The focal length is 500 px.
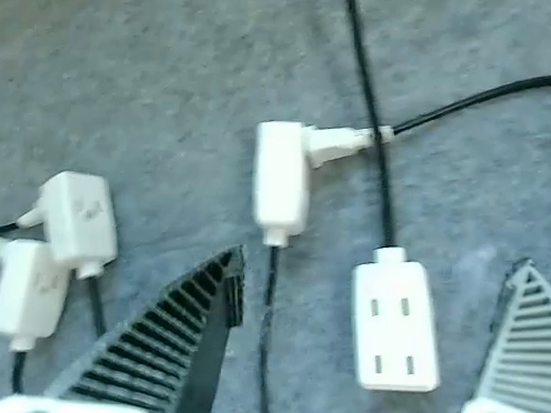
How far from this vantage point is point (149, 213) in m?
0.302

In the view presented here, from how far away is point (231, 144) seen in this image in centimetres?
29.8

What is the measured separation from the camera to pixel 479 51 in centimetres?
26.2

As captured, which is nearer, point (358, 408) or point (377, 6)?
point (358, 408)

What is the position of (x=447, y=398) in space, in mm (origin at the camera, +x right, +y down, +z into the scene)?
(71, 79, 212)

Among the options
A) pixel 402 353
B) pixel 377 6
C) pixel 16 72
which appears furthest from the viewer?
pixel 16 72

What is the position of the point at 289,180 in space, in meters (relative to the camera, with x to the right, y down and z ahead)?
(0.007, -0.013, 0.245)

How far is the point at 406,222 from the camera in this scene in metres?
0.244

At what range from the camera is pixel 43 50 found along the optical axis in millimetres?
388

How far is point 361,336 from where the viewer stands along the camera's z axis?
21.7cm

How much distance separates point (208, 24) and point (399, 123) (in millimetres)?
156

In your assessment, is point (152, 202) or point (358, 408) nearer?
point (358, 408)

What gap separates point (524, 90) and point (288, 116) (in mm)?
122

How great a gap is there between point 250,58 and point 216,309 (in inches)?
9.17

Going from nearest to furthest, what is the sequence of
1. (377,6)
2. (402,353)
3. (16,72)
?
(402,353) → (377,6) → (16,72)

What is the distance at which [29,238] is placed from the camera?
0.327 metres

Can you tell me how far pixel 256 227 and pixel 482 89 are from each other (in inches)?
5.32

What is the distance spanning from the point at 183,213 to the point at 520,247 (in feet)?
0.576

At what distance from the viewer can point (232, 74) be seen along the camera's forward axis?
31.6 cm

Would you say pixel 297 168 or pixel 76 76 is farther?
pixel 76 76

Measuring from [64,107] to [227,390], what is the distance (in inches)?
9.25

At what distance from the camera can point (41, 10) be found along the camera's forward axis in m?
0.407

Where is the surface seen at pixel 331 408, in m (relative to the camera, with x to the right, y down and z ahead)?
(0.025, 0.090, 0.227)
